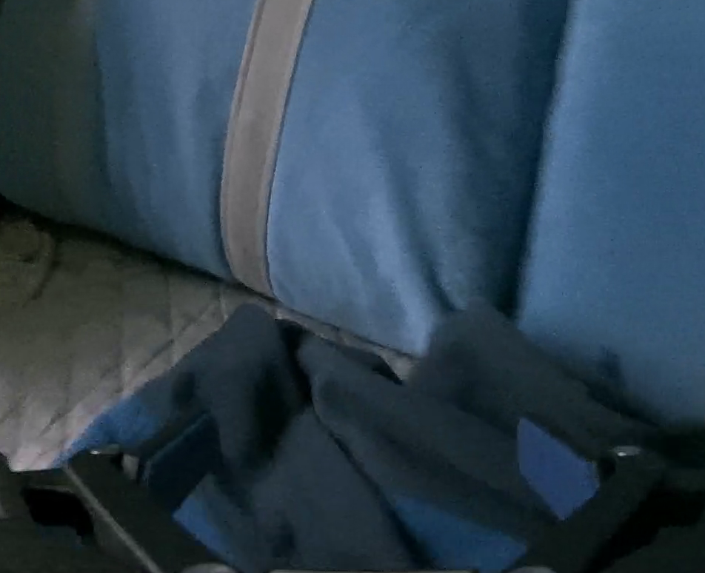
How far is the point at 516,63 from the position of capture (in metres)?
0.305

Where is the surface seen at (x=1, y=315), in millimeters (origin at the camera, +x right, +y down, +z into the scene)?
(-341, 27, 453)

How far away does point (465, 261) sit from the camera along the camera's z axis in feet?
1.064

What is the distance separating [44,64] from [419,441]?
1.507 feet

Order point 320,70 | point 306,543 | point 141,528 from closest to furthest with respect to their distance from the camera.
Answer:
1. point 141,528
2. point 306,543
3. point 320,70

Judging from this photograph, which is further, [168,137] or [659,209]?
[168,137]

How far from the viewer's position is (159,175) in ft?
1.327

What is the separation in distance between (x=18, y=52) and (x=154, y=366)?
0.345 metres

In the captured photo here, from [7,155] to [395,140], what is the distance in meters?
0.400

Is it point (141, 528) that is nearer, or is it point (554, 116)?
point (141, 528)

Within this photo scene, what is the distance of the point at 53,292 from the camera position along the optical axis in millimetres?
479

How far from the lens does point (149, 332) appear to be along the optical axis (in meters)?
0.428

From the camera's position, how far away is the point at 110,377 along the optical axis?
39.3cm

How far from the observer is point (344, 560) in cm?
23.0

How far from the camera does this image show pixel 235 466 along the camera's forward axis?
0.273m

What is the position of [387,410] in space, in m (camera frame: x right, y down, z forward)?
(0.018, 0.063, 0.276)

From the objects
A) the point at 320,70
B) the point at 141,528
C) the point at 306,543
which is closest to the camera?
the point at 141,528

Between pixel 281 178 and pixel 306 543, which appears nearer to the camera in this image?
pixel 306 543

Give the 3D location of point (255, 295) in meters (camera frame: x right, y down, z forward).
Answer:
(-0.079, 0.007, 0.446)

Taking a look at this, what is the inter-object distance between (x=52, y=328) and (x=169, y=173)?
0.598 feet

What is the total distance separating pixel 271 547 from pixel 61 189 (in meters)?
0.378

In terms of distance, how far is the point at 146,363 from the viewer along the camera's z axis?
0.402m

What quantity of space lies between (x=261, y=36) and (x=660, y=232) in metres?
0.283
